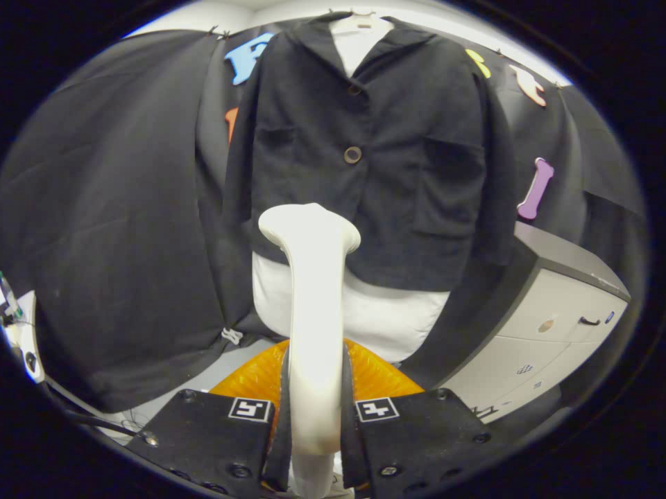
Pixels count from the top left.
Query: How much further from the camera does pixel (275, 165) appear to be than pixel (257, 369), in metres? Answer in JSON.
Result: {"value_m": 0.179}
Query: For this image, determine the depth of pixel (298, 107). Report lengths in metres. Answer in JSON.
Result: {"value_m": 0.233}
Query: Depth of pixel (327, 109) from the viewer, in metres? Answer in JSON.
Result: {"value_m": 0.229}
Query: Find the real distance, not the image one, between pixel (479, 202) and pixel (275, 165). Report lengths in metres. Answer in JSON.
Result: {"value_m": 0.267}
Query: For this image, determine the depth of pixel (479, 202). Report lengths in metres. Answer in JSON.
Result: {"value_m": 0.224}
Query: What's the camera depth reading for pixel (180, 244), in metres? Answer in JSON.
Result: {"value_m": 0.657}
